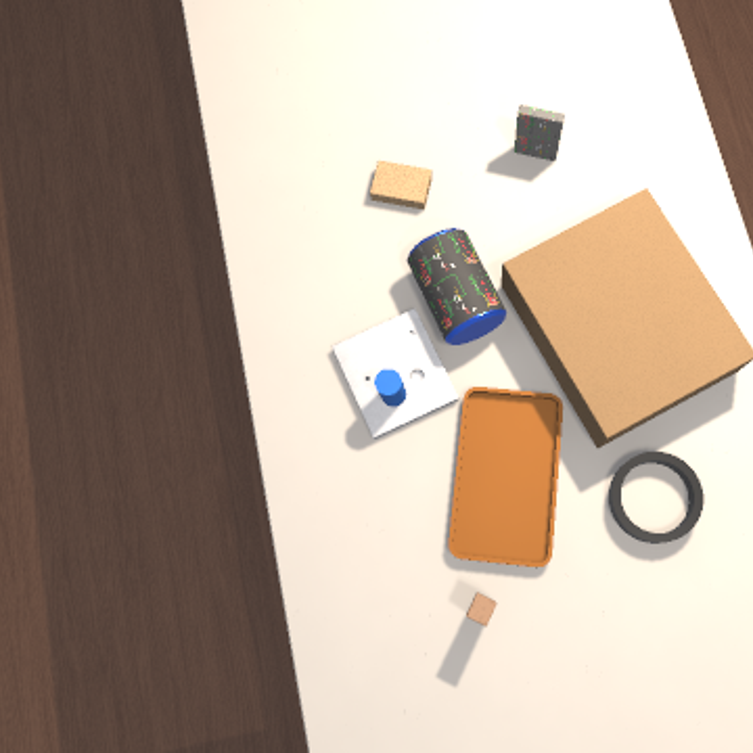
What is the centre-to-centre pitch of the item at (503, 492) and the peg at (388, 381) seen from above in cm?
15.2

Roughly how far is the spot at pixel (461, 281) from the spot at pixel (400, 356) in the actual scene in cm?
11.3

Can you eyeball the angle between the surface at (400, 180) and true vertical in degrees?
90

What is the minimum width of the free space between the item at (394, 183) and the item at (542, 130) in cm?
10.2

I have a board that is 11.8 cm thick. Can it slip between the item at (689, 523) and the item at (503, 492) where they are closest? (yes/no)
No.

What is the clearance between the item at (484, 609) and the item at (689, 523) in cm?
15.3

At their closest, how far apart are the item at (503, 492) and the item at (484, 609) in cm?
3.2

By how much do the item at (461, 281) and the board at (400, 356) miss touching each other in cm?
1.8

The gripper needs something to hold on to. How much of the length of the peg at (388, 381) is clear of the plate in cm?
6.1

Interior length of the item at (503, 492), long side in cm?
17.7

